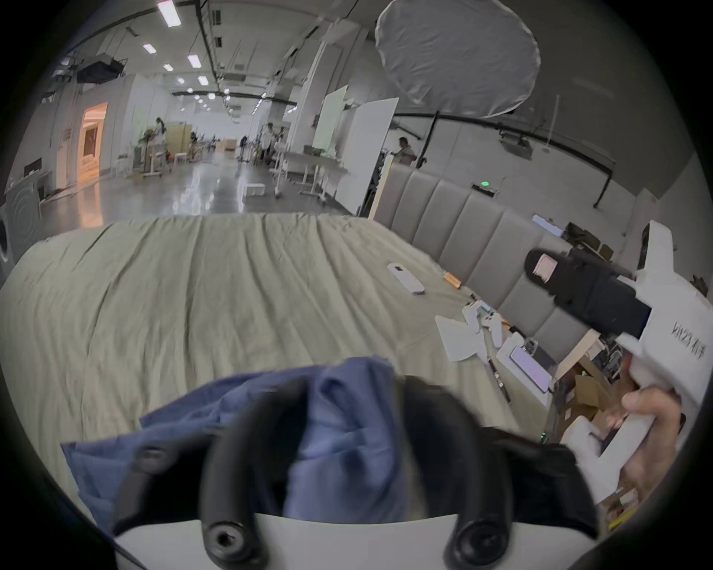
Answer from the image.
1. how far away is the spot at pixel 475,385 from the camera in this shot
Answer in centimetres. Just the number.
36.2
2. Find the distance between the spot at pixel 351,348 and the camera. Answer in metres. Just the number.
0.368
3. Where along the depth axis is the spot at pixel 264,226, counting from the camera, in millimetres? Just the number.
688
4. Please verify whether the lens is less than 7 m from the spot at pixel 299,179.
yes
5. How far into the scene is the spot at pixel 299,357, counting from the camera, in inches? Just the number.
12.6
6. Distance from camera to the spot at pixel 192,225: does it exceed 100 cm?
no
